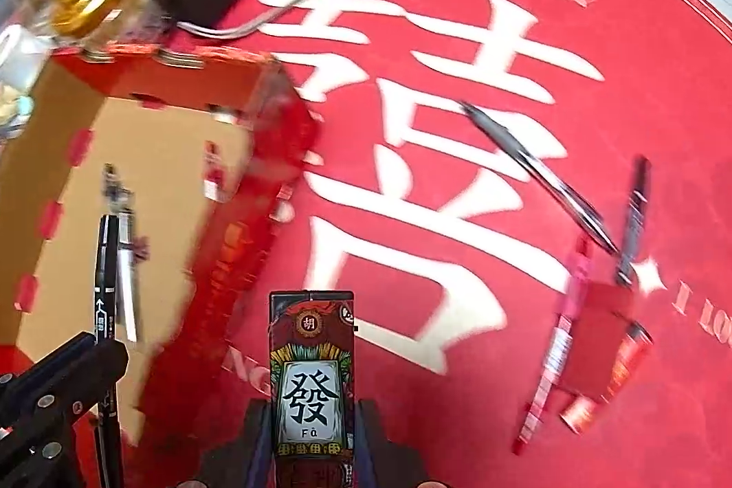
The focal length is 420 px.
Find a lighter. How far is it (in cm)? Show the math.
Pixel: (313, 381)
Edge pixels: (271, 401), (354, 401)
Span in the image = 354 - 271 = 83 px
Actual span: about 2.3 cm
Distance = focal length * actual span / span in the image = 420 * 2.3 / 83 = 11.6 cm
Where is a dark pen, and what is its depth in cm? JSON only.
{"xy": [634, 216], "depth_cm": 21.2}
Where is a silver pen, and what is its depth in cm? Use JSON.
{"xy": [535, 170], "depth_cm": 23.5}
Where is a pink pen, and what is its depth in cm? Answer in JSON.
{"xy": [556, 340], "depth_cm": 22.3}
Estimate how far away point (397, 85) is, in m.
0.271
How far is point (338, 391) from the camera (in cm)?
11.6
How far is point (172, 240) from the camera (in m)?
0.309
